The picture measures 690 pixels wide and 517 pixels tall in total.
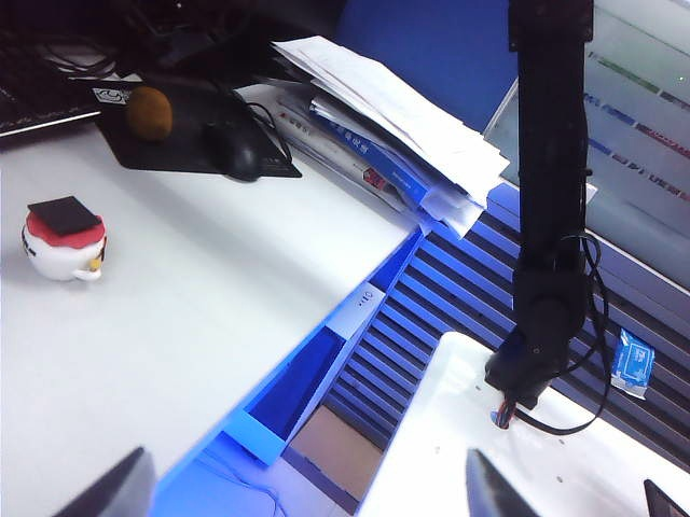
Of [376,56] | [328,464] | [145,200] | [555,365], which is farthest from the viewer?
[328,464]

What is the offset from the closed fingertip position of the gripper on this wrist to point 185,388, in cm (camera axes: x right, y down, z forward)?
(-11.2, 5.5, 25.9)

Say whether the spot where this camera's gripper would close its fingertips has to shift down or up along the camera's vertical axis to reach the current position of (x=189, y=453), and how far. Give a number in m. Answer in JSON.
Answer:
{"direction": "down", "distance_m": 0.088}

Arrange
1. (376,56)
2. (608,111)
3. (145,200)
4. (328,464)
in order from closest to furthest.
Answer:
(145,200) → (608,111) → (376,56) → (328,464)

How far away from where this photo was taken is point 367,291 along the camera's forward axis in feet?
3.69

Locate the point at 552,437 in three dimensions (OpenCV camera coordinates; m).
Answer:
(0.196, 0.176, 0.487)

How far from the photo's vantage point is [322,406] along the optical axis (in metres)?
1.40

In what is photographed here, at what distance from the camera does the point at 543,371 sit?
46.9 centimetres

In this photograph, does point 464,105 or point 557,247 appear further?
point 464,105

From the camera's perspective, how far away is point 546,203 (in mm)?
413

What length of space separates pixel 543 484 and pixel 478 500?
1.332 feet

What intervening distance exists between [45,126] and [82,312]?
238 mm

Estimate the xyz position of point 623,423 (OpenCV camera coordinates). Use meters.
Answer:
(0.581, 0.354, 1.062)

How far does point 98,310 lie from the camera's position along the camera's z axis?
0.38 meters

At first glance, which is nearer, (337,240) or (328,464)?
(337,240)

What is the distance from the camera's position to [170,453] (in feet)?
1.02

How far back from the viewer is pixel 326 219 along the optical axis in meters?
0.65

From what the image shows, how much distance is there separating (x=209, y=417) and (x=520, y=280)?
0.28 metres

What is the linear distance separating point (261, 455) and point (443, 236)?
0.68 metres

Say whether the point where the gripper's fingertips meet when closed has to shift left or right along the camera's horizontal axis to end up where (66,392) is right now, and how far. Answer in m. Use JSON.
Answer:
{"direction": "left", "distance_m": 0.174}

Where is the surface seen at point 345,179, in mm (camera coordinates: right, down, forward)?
(-14, -129, 780)

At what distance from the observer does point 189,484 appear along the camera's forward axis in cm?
108.8

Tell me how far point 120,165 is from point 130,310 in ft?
0.73

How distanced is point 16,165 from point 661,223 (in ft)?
3.19

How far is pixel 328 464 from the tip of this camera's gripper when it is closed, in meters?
1.26

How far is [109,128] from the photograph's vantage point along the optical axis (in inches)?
22.95

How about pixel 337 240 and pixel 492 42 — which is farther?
pixel 492 42
